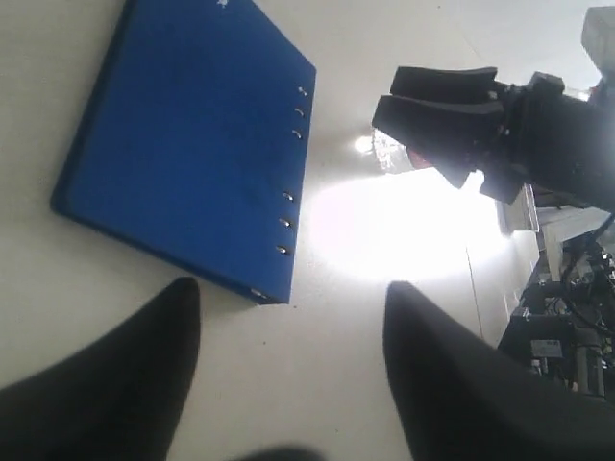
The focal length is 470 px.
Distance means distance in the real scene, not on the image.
Measured point to point, the point at x=349, y=246 and the point at x=197, y=140 are 0.21 meters apart.
In the real scene, the point at x=282, y=281 and the point at x=455, y=406 are separated by 0.21 meters, point to point.
The distance from the camera to the point at x=197, y=140 is 0.25 meters.
The point at x=329, y=302 and the point at x=30, y=49 sit about 0.26 meters from each other.
Of the point at x=427, y=347 and the point at x=282, y=281, the one nearer the lens is the point at x=427, y=347.
Of the point at x=455, y=406 and the point at x=349, y=246, the one in front from the camera's view is the point at x=455, y=406.
Between the point at x=329, y=302 and the point at x=30, y=49, the one closer to the camera is the point at x=30, y=49.
